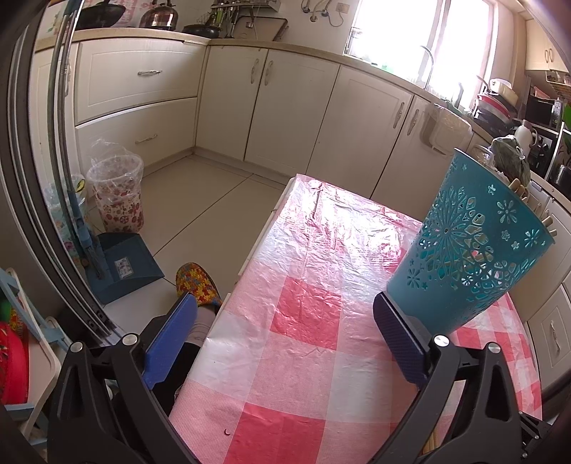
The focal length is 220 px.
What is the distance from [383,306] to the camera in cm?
9.7

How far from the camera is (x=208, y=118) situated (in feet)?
3.768

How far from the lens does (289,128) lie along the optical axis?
3.466 ft

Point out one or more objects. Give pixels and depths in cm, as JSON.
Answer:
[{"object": "holder", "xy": [471, 243], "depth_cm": 11.4}]

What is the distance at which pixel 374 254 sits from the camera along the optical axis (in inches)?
10.06

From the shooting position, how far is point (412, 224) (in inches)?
13.77

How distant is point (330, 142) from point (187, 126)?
0.839 metres

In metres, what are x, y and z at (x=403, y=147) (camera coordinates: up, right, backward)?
(0.413, 0.587, -0.916)

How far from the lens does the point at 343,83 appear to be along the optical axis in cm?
84.3

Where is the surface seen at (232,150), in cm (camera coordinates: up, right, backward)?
(48.5, -30.8, -123.1)

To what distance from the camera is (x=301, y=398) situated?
0.376 ft

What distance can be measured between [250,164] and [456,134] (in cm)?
111.4

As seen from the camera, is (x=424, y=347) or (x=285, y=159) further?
(x=285, y=159)

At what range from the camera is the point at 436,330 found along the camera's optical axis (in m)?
0.155

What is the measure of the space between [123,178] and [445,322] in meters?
0.813

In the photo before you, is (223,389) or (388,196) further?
(388,196)

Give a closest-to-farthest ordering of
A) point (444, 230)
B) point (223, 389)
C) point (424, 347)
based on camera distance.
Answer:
point (424, 347)
point (223, 389)
point (444, 230)

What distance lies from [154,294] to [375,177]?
1107mm
